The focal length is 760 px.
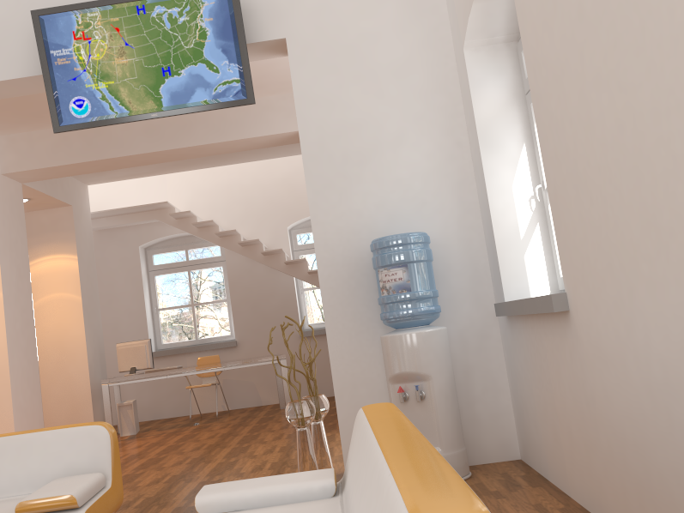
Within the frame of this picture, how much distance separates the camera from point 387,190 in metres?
5.09

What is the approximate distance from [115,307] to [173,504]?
7022mm

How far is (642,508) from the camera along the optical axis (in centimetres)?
285

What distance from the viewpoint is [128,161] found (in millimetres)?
7862

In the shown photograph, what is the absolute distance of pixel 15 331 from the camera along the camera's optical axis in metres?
7.49

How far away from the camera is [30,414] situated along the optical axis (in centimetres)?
758

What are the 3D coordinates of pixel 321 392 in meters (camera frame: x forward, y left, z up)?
(11.30, 0.31, -2.01)

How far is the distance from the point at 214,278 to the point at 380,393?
8983mm

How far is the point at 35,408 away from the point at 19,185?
2.37 m

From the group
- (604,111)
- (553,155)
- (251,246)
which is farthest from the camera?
(251,246)

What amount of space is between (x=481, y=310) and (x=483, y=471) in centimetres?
100

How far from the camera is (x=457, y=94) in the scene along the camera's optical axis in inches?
203

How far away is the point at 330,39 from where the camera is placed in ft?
17.0

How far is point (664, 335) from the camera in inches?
95.3

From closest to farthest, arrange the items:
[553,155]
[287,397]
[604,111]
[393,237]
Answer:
[604,111] < [553,155] < [393,237] < [287,397]

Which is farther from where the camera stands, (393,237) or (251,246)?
(251,246)

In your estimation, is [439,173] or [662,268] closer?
[662,268]

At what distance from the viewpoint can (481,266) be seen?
504cm

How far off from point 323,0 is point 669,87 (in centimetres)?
350

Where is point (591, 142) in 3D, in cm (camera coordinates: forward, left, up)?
(281, -91, 41)

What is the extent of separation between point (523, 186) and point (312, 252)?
7.23m

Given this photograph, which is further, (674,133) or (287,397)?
(287,397)

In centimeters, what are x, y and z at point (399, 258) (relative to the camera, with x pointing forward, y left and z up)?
(460, -34, -1)
